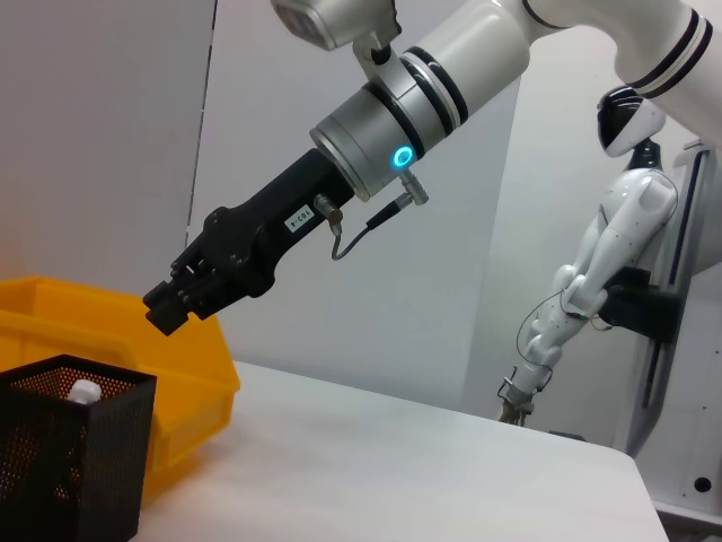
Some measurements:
What's the camera depth reading for the trash can seen at 170,384?
A: 104.8cm
B: 62.9cm
C: 37.8cm
Answer: B
Which is further off, the pen holder seen at 68,452 or the spot at pixel 305,78?
A: the pen holder seen at 68,452
B: the spot at pixel 305,78
Answer: B
What's the camera's distance to the spot at pixel 62,496?
A: 39.1cm
B: 18.6cm
Answer: A
Depth to the spot at pixel 494,394, please.
A: 376.3cm
B: 258.8cm
Answer: B
Please tell me the depth of the spot at pixel 79,393 as seen from the camera.
A: 112.7cm
B: 38.7cm
C: 66.0cm
D: 22.7cm
Answer: B
